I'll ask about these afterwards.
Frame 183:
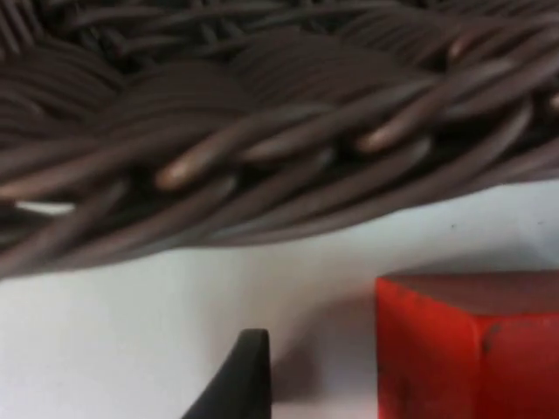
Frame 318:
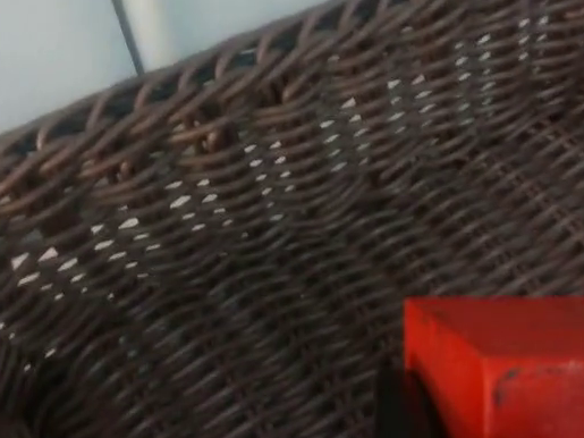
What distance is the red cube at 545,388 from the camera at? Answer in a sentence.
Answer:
From where the picture was taken, the red cube at 545,388 is about 0.078m away.
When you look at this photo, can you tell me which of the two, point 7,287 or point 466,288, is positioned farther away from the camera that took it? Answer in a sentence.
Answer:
Measured from the camera, the farther of point 7,287 and point 466,288 is point 466,288.
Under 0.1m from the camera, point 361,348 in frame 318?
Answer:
no
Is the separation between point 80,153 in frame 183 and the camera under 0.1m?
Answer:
yes
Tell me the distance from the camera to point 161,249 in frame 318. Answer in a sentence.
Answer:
From where the picture was taken, point 161,249 in frame 318 is about 0.199m away.
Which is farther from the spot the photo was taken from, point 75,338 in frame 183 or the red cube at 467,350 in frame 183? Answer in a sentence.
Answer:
Looking at point 75,338 in frame 183 and the red cube at 467,350 in frame 183, the one further back is point 75,338 in frame 183.
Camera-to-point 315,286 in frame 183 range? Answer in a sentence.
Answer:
The distance between the lens and point 315,286 in frame 183 is 0.127m.
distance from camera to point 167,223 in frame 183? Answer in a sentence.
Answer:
From where the picture was taken, point 167,223 in frame 183 is about 0.063m away.
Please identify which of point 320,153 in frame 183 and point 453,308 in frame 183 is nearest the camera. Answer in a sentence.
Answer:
Of point 453,308 in frame 183 and point 320,153 in frame 183, the one nearer the lens is point 320,153 in frame 183.
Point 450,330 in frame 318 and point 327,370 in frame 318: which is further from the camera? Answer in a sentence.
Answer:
Of point 450,330 in frame 318 and point 327,370 in frame 318, the more remote from the camera is point 327,370 in frame 318.
